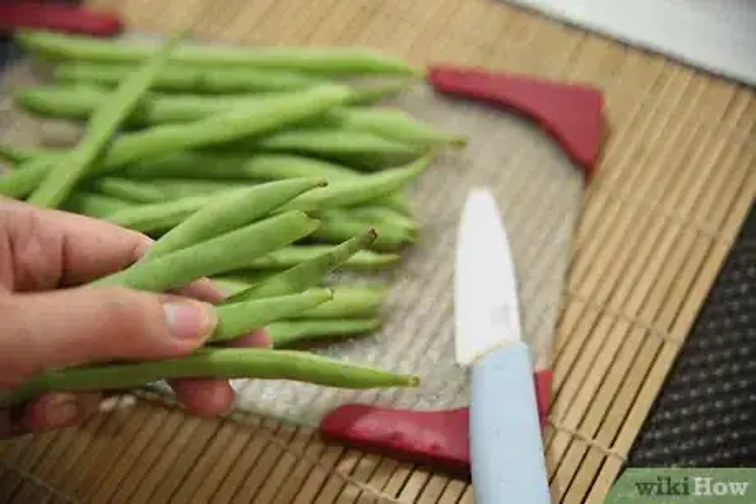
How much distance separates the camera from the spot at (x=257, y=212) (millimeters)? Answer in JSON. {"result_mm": 551}
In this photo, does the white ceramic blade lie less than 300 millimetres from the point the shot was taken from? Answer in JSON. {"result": false}
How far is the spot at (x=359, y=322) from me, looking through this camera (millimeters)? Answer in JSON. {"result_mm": 627}
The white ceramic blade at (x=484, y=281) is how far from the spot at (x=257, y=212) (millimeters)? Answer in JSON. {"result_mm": 114}
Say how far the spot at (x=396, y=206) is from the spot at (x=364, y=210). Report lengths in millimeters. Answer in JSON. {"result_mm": 16}
